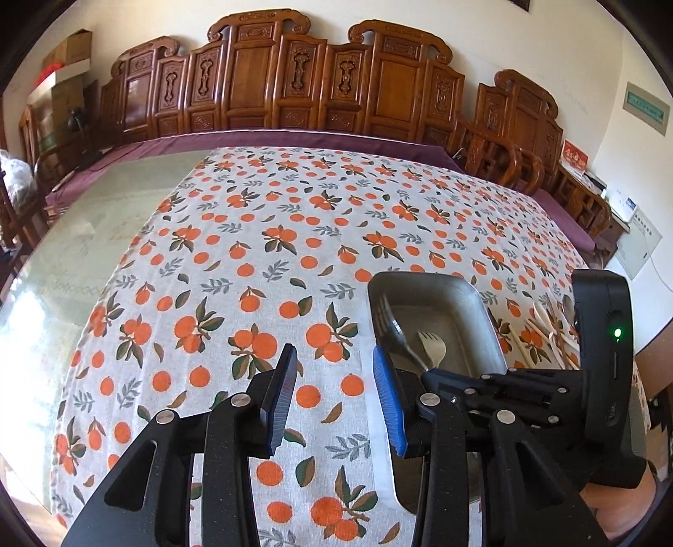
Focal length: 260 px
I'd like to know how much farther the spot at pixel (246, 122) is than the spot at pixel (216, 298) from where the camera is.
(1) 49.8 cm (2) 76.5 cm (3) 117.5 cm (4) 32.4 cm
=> (2)
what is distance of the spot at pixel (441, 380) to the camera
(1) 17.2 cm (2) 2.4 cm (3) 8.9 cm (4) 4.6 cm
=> (1)
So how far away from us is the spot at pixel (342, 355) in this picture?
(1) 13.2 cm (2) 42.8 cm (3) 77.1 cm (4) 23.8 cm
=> (4)
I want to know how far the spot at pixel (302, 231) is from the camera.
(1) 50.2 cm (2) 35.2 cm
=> (2)
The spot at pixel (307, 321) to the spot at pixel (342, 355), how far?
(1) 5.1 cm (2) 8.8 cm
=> (1)
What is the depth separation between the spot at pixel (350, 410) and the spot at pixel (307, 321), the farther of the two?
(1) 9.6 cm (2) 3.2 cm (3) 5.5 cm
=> (3)
